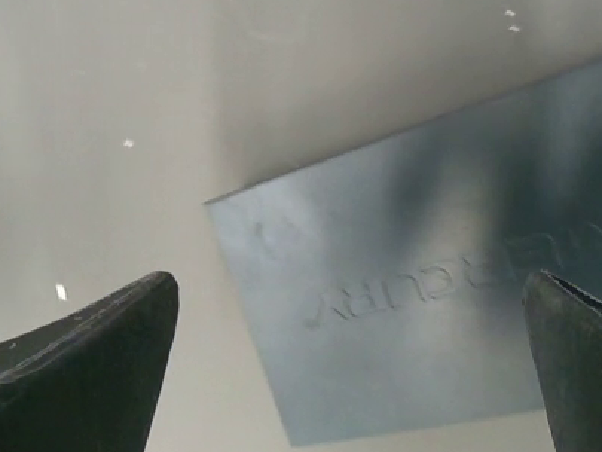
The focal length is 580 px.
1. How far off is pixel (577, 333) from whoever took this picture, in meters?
Its depth is about 0.108 m.
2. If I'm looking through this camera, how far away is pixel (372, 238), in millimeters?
It's roughly 206 mm from the lens.
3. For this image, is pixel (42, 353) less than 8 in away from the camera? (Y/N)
Y
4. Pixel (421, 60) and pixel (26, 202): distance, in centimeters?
Approximately 21.5 cm.
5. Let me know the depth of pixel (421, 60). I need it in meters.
I'd say 0.205 m.
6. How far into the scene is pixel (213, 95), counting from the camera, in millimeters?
It's 246 mm away.
